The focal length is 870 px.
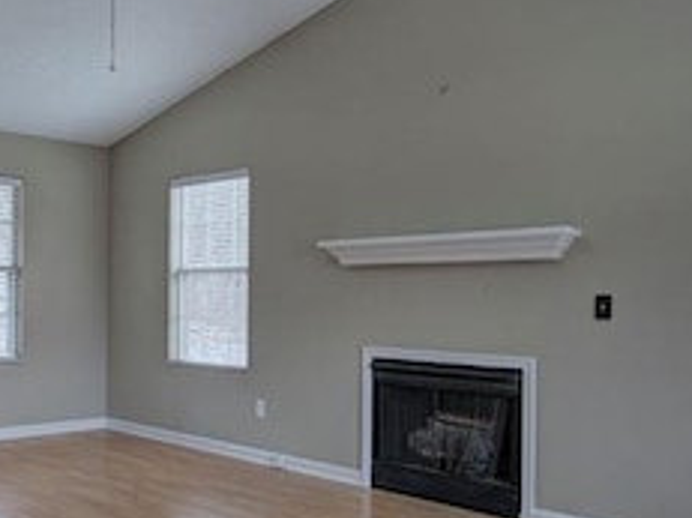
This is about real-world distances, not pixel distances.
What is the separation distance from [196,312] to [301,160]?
1.46 metres

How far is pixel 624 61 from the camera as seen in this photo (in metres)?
4.61

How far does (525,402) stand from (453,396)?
428mm

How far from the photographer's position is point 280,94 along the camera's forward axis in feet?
19.6

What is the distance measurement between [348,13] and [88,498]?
3347mm

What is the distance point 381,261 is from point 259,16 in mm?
1756

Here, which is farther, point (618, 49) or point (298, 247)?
point (298, 247)

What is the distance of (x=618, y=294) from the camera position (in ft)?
15.1

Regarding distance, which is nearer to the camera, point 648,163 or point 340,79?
point 648,163

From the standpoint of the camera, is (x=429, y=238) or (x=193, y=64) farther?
(x=193, y=64)

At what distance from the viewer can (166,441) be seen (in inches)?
255

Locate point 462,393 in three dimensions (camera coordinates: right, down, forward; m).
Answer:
(0.60, 0.76, 5.07)

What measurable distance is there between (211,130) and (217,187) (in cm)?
42

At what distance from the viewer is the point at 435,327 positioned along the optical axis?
5.19 metres

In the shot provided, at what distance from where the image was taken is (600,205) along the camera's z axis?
183 inches

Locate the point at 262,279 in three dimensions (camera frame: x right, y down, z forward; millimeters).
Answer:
(-610, 149, 6008)

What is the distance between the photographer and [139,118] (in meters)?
6.72

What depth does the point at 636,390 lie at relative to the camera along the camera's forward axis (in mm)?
4518

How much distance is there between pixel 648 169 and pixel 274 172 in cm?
240

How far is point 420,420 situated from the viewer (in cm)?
525

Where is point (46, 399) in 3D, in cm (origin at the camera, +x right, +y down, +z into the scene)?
(-242, 114, 663)
